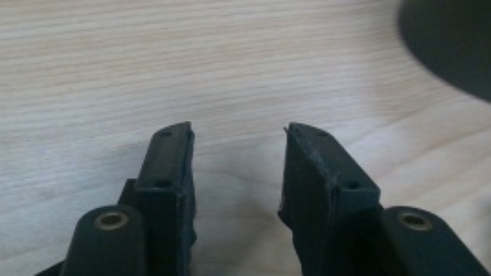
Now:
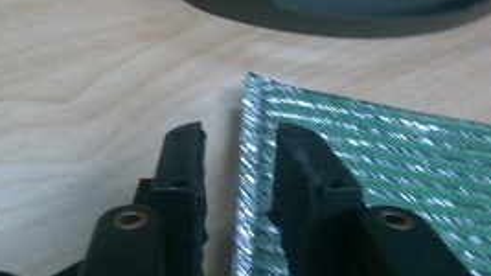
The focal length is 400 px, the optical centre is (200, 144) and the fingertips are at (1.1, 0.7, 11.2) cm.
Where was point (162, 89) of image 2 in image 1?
[401, 187]
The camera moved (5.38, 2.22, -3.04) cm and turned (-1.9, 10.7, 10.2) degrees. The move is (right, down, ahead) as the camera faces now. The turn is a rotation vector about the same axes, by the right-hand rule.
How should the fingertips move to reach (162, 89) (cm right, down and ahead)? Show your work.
In image 1: (401, 187)
Lens distortion: small
With the camera's turn undone = (401, 187) rotated by (1.9, -10.7, -10.2) degrees = (317, 144)
Parallax in x = 317 - 162 = 155 px
Pixels from centre = 317 - 200 = 117 px
Depth = (focal length × move right - pixels from centre × move ahead) / parallax = (400 × 5.38 - 117 × (-3.04)) / 155 = (2152 - (-355.68)) / 155 = 2507.68 / 155 = 16.2 cm
Right of the camera = (x - centre x) × depth / focal length = (162 - 200) × 16.2 / 400 = -1.5 cm
Down from the camera = (y - centre y) × depth / focal length = (89 - 144) × 16.2 / 400 = -2.2 cm
Offset = (right, down, depth) - fingertips = (-1.5, -2.2, 16.2) - (1.1, 0.7, 11.2) = (-2.6, -2.9, 5.0) cm
Is that point where the fingertips would close? no
